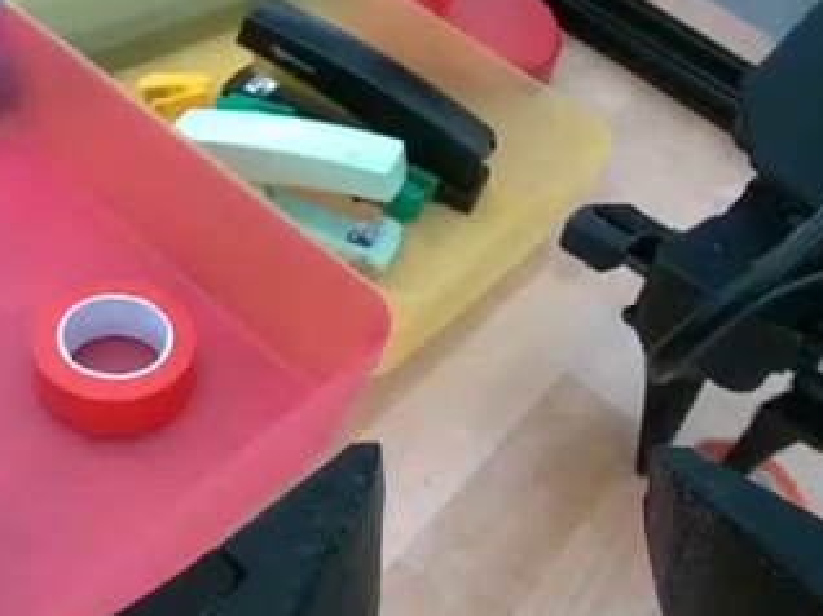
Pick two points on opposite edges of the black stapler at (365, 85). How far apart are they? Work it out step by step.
Actual span ≈ 15.4 cm
Edges: (259, 0), (485, 181)
Apparent span = √((485 − 259)² + (181 − 0)²) = 290 px
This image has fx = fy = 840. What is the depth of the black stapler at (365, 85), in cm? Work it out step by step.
Depth = focal length × actual span / apparent span = 840 × 15.4 / 290 = 44.6 cm
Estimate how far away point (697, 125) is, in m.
0.59
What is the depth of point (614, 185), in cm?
52.3
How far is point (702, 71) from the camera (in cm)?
61.9
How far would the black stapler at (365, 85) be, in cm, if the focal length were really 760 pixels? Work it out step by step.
Depth = focal length × actual span / apparent span = 760 × 15.4 / 290 = 40.4 cm
